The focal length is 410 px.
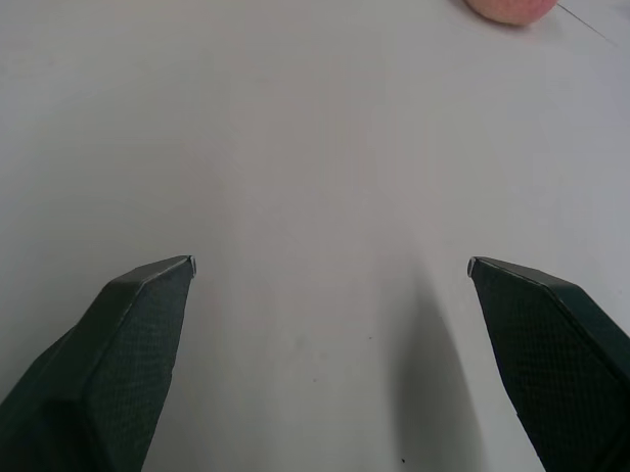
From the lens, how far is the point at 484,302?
0.308 feet

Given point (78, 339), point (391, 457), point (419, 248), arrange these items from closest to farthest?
point (78, 339) < point (391, 457) < point (419, 248)

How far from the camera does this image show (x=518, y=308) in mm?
80

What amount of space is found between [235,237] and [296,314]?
29 millimetres

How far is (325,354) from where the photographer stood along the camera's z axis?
104 millimetres

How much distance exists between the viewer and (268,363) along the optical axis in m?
0.100

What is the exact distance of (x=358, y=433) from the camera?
9.5 centimetres

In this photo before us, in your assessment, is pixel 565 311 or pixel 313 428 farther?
pixel 313 428

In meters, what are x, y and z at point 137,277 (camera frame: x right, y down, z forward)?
(-0.033, 0.008, 0.074)

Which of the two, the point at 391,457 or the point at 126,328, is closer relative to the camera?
the point at 126,328

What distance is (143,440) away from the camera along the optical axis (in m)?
0.069

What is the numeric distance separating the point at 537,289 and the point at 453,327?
0.044m

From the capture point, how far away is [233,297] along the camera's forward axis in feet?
0.352

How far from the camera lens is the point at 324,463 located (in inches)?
3.53

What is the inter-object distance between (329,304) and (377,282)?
17 mm

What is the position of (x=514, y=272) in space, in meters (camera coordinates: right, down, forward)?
(0.041, 0.007, 0.084)

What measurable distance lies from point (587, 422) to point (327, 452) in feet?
0.173

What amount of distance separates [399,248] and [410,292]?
0.016 meters

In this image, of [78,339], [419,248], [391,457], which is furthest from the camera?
[419,248]

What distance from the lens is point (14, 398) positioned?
0.174 feet

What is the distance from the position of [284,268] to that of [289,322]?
0.017m

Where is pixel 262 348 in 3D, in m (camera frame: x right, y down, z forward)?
(-0.013, 0.028, 0.101)
